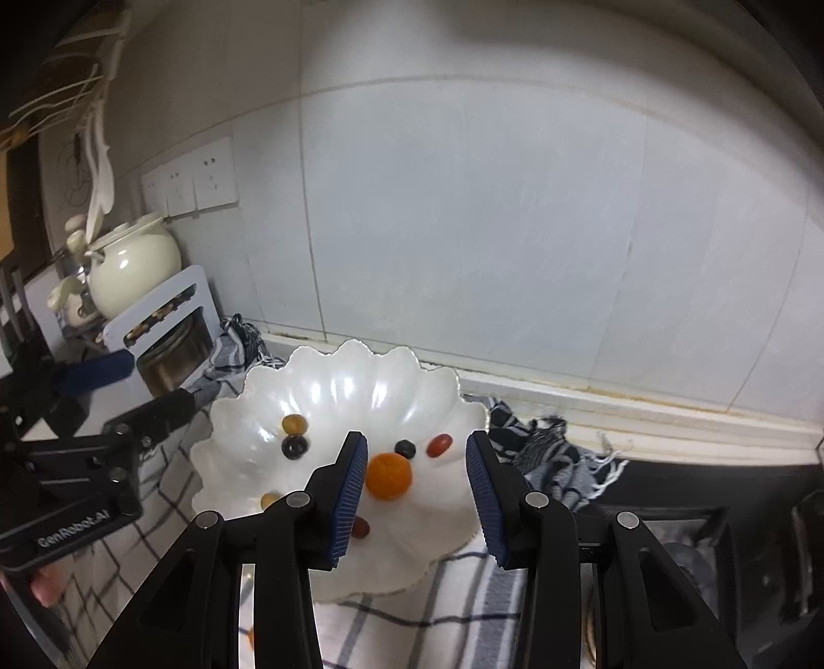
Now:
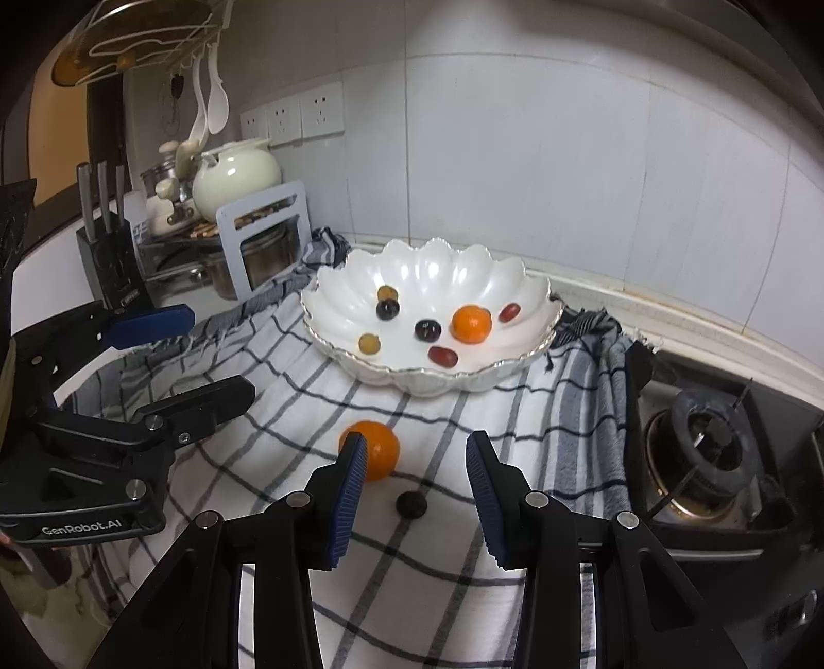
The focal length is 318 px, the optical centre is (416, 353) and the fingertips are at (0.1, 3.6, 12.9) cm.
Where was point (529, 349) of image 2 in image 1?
[458, 506]
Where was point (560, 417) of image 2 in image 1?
[484, 606]
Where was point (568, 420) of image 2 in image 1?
[495, 603]
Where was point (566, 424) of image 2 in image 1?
[492, 609]
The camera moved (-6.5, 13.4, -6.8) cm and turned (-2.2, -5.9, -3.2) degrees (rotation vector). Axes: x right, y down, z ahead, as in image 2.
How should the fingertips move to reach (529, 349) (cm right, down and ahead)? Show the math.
Same point in image 1: (458, 506)
Lens distortion: too large to triangulate
Estimated depth ≈ 30.4 cm
Right of the camera ≈ 11.2 cm
Down from the camera ≈ -0.4 cm
From the fingertips = (right, down, depth) - fingertips = (11.2, -0.4, 30.4) - (0.1, 3.6, 12.9) = (11.1, -4.0, 17.5) cm
If I closed now, would that point be between the fingertips? no
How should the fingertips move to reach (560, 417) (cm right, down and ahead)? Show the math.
Same point in image 1: (484, 606)
Lens distortion: too large to triangulate
Estimated depth ≈ 25.5 cm
Right of the camera ≈ 12.6 cm
Down from the camera ≈ 5.5 cm
From the fingertips = (right, down, depth) - fingertips = (12.6, 5.5, 25.5) - (0.1, 3.6, 12.9) = (12.5, 1.9, 12.6) cm
If I closed now, would that point be between the fingertips? no
